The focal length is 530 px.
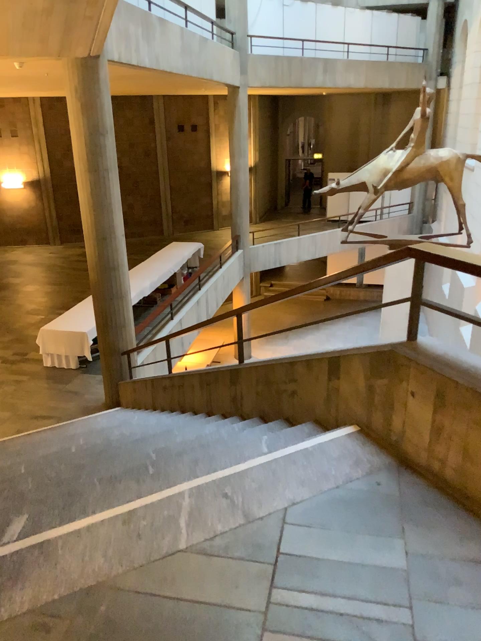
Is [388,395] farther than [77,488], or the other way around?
[77,488]

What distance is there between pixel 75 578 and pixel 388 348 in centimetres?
157

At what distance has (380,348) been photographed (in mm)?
2459

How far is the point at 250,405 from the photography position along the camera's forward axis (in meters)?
3.78

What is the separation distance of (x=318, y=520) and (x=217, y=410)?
2218mm

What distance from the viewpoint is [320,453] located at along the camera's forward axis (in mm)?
2494

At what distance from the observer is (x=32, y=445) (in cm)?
459

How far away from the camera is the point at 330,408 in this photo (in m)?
2.92

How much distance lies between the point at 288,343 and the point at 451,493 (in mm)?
1492

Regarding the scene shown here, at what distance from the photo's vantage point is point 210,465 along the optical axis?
2.56 metres

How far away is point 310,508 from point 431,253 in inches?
45.8

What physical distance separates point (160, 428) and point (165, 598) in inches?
92.6

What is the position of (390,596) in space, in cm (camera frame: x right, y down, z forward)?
(50, 93, 173)

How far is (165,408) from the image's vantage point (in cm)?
488

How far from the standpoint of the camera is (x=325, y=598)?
173 cm

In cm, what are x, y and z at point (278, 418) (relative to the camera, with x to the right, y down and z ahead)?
(25, 69, 346)

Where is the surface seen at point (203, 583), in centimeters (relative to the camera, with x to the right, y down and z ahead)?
(-12, 92, 179)

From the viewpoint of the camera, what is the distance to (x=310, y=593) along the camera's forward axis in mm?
1748

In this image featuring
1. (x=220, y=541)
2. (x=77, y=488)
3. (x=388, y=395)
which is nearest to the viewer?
(x=220, y=541)

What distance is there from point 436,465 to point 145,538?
124 cm

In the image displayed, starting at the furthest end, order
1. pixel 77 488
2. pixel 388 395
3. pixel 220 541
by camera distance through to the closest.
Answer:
pixel 77 488
pixel 388 395
pixel 220 541

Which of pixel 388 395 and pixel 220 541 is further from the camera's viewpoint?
pixel 388 395
